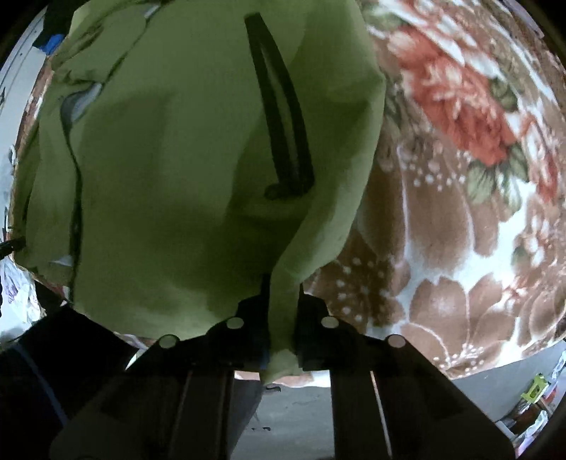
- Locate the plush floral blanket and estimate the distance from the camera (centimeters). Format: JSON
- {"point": [460, 212], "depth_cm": 13}
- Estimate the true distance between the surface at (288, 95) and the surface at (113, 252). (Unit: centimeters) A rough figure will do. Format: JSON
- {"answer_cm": 20}
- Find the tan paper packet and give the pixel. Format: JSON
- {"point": null}
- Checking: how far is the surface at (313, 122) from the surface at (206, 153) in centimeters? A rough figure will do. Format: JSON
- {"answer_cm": 8}
